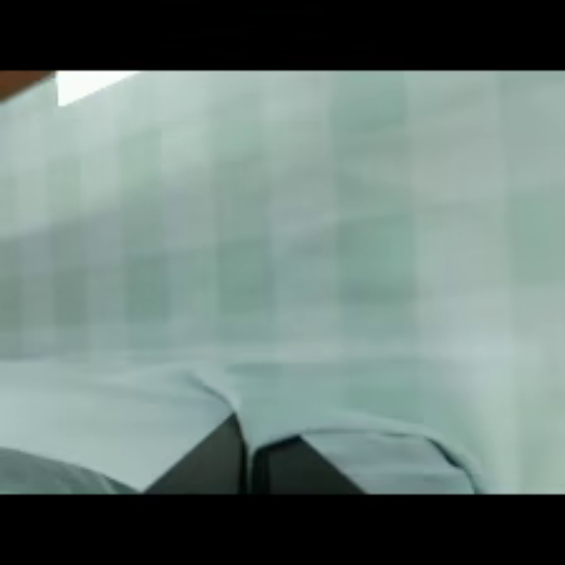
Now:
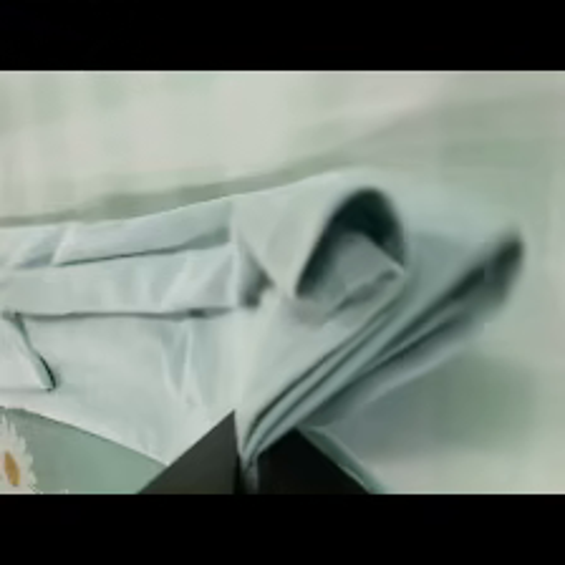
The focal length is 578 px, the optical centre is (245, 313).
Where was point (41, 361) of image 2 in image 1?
out of view
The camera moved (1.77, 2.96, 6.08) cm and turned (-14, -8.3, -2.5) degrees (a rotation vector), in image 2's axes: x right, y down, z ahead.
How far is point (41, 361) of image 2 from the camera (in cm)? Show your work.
In image 1: out of view, so can't triangulate
Depth ≈ 44.8 cm
